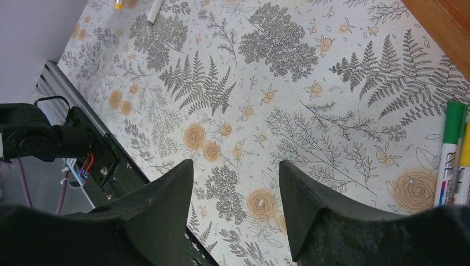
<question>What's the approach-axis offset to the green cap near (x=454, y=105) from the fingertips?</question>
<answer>3.4 inches</answer>
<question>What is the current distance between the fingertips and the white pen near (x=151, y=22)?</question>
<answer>16.2 inches</answer>
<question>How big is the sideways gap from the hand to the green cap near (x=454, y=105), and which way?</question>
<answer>8.2 inches right</answer>
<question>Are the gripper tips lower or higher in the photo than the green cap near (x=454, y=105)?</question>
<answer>lower</answer>
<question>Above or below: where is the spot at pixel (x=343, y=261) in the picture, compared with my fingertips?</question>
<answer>below</answer>
